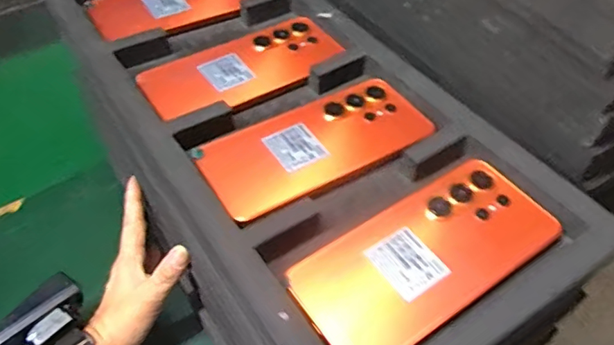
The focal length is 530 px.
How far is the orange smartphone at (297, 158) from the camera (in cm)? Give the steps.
Edge pixels: (212, 190), (410, 103)
Actual size parallel to the image plane: about 16.0 cm
Size in pixels = sqrt((410 - 212)^2 + (190 - 103)^2) = 216 px
Depth = focal length * actual size / size in pixels = 530 * 16.0 / 216 = 39.3 cm
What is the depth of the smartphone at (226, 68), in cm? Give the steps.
Edge pixels: (150, 103), (332, 38)
Actual size parallel to the image plane: about 16.3 cm
Size in pixels = sqrt((332 - 150)^2 + (103 - 38)^2) = 193 px
Depth = focal length * actual size / size in pixels = 530 * 16.3 / 193 = 44.8 cm
